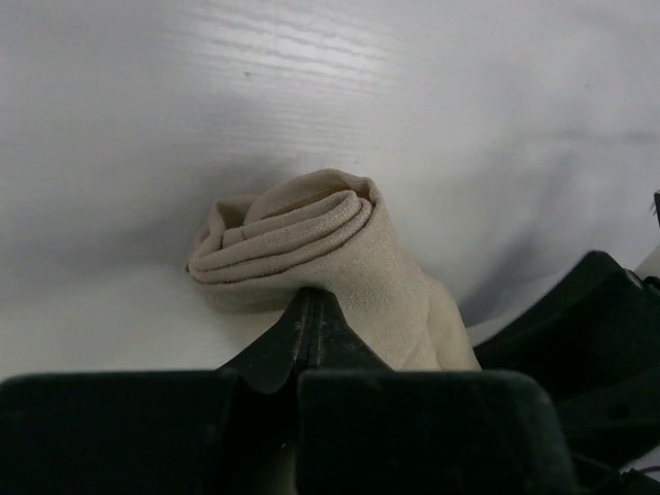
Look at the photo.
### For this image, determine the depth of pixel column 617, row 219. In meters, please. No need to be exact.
0.36 meters.

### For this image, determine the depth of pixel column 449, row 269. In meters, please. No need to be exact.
0.25 meters.

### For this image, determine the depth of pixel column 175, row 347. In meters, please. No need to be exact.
0.17 meters.

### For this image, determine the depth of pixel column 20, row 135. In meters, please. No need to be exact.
0.12 meters.

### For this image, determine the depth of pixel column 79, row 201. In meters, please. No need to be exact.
0.13 meters.

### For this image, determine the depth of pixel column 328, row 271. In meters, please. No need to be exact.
0.14 meters.

